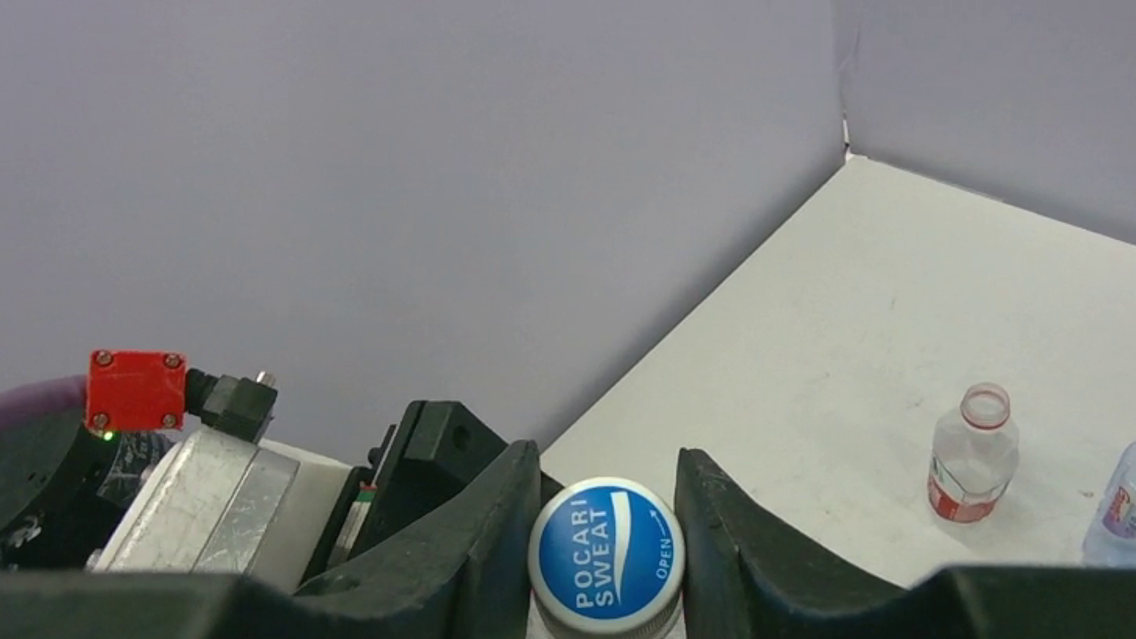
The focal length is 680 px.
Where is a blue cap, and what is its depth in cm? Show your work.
Position in the image: (608, 541)
Edges: (606, 477), (606, 635)
Size in pixels = 635 - 477 = 158 px
Actual size ≈ 2.9 cm
Depth = focal length * actual size / size in pixels = 680 * 2.9 / 158 = 12.5 cm
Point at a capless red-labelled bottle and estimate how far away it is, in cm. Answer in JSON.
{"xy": [976, 437], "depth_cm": 48.8}
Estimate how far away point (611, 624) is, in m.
0.119
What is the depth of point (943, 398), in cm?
66.6
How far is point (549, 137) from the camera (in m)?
0.613
